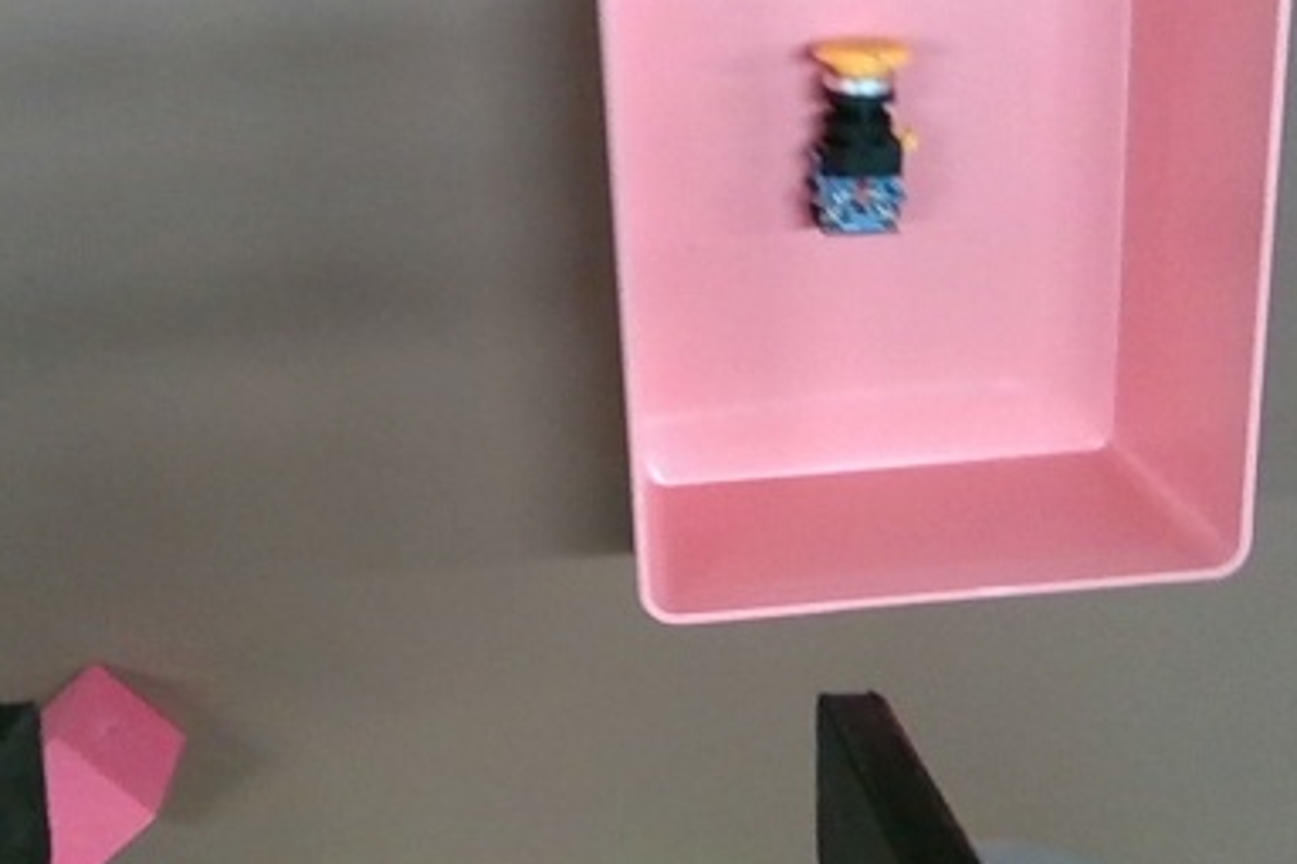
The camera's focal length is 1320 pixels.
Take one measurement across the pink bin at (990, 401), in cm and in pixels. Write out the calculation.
Physical span ≈ 25.6 cm
Opposite edges: (615, 193), (1274, 147)
Span in pixels = sqrt((1274 - 615)^2 + (193 - 147)^2) = 661 px
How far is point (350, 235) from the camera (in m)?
0.580
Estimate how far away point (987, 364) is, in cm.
59.8
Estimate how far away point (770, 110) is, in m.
0.565
